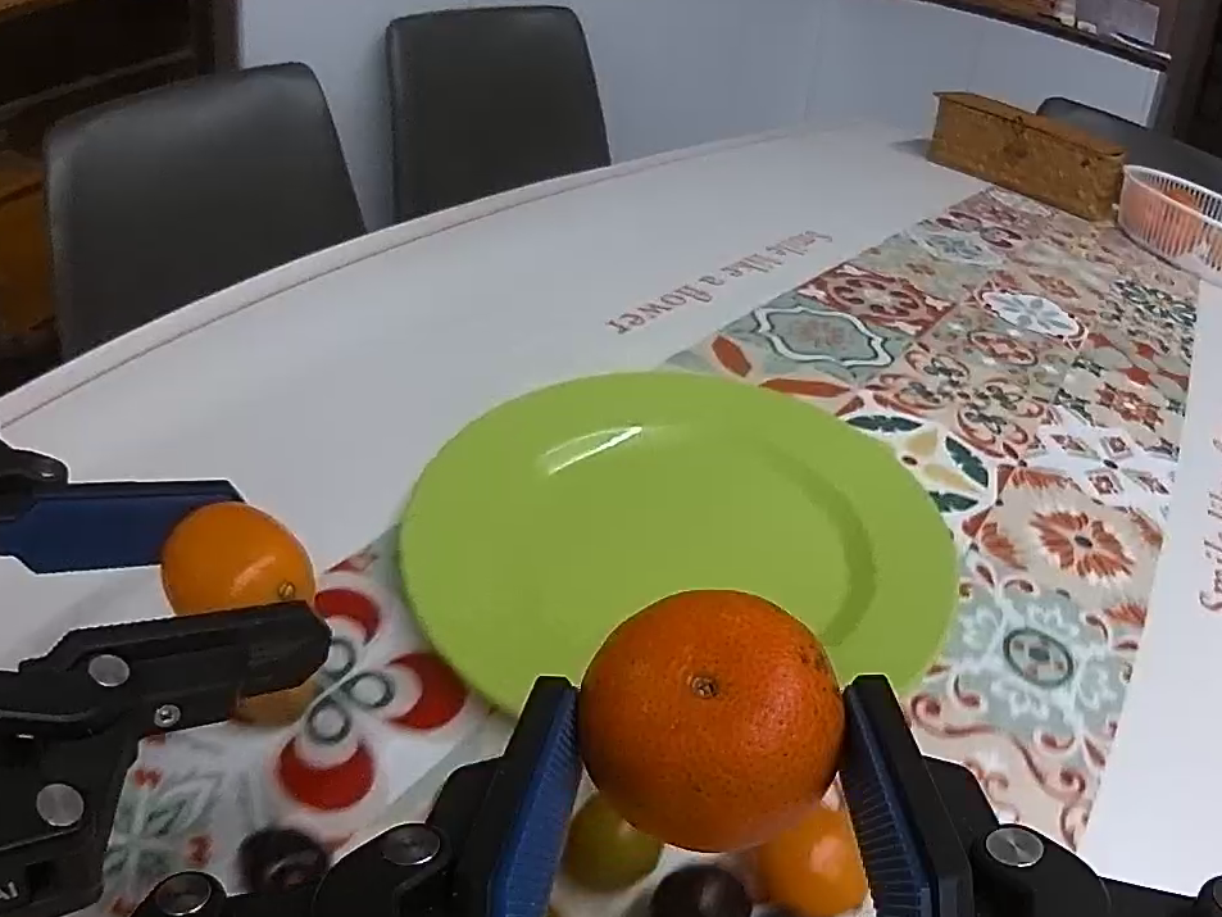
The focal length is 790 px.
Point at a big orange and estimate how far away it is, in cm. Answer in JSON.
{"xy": [709, 702], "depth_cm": 10.3}
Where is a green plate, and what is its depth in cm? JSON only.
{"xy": [587, 499], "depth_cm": 33.3}
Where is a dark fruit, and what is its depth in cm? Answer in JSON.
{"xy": [702, 904], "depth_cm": 18.6}
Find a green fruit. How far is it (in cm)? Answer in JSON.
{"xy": [609, 853], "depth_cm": 19.7}
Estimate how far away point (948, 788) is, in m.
0.090
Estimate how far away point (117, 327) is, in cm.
67.0
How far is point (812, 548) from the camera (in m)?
0.326
